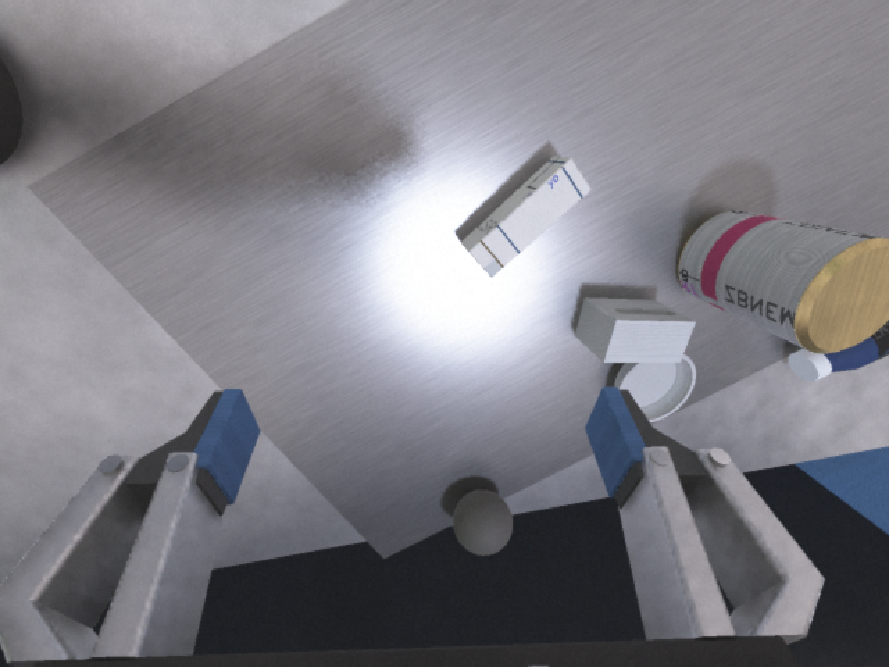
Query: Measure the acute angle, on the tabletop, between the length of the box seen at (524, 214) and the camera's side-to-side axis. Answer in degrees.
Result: 41
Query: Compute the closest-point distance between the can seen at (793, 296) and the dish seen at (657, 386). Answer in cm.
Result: 4.7
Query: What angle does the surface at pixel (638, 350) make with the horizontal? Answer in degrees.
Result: 0
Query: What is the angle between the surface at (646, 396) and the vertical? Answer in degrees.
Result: 89
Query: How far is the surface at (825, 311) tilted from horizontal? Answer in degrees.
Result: 0
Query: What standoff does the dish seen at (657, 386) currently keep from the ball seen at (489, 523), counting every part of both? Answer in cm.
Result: 13.6
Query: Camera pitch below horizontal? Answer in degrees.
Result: 63
